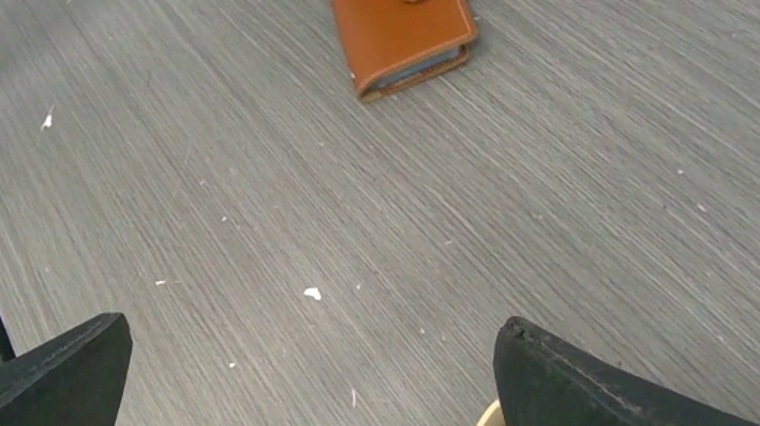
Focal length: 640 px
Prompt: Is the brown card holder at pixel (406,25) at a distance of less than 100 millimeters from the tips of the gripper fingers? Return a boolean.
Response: false

